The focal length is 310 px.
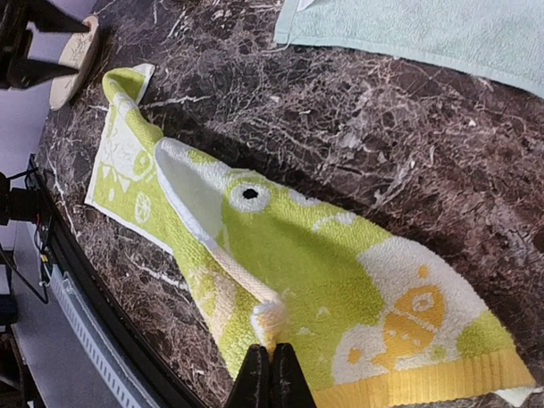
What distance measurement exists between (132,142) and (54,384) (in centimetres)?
52.6

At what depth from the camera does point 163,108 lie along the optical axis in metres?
0.292

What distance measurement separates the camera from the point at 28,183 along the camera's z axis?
1.707 ft

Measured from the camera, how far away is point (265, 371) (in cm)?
7.7

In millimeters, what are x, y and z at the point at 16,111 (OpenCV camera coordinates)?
(-599, -217, 521)

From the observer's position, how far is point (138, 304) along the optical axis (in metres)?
0.283

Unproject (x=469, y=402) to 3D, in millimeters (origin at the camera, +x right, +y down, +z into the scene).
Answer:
(116, 116, 127)

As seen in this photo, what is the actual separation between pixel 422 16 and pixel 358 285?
17.4 centimetres

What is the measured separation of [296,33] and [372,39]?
63 millimetres

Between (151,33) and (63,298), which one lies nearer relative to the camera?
(151,33)

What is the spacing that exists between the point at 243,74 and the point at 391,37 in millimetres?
124

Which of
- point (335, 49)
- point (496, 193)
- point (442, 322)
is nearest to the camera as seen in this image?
point (442, 322)

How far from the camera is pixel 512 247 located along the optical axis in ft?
0.425

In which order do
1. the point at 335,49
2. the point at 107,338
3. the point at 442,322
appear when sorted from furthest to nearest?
the point at 107,338
the point at 335,49
the point at 442,322

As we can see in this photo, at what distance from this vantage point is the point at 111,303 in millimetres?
316

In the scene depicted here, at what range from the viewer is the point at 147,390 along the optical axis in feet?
0.871

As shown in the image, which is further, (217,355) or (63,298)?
(63,298)

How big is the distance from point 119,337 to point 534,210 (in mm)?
394

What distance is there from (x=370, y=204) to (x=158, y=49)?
0.302 meters

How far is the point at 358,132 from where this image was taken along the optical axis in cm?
18.4

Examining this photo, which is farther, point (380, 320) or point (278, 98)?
point (278, 98)

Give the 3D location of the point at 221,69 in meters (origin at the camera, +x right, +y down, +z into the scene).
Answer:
(-0.045, -0.121, 0.254)

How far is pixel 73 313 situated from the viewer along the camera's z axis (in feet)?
1.200
